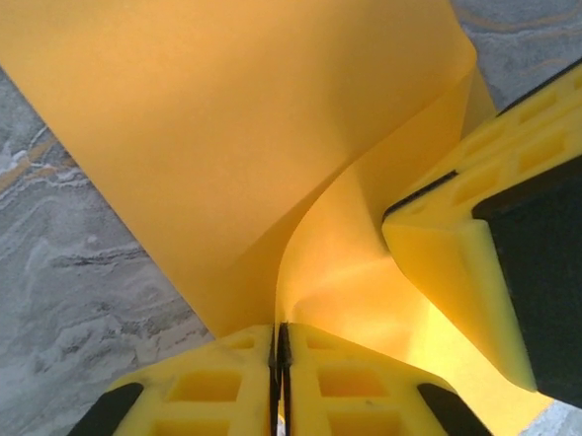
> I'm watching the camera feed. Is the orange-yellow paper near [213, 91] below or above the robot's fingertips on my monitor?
The orange-yellow paper near [213, 91] appears above the robot's fingertips in the picture.
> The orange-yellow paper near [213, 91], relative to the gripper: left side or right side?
It's left for the orange-yellow paper near [213, 91].
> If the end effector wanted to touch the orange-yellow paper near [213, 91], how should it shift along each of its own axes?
The gripper should go 1.5 centimeters left, 5.7 centimeters up and 1.6 centimeters forward.
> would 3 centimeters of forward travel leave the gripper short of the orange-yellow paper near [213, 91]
No.
